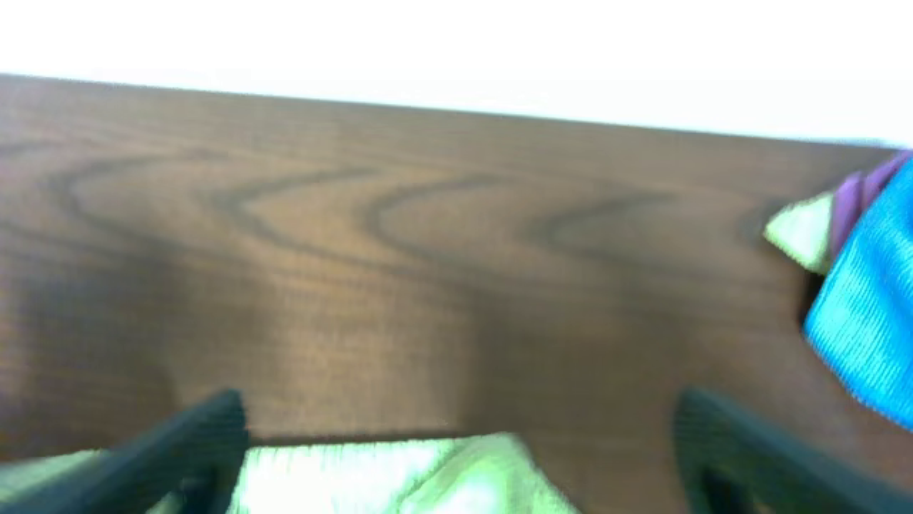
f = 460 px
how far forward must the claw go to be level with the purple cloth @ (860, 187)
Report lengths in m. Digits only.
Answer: 0.185
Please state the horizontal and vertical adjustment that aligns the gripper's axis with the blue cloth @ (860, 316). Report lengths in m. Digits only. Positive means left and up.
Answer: -0.209, -0.055
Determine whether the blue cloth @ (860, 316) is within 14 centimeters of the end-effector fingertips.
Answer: no
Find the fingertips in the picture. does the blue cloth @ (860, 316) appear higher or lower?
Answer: higher
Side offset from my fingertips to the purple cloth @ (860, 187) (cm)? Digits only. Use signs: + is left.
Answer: -23.3
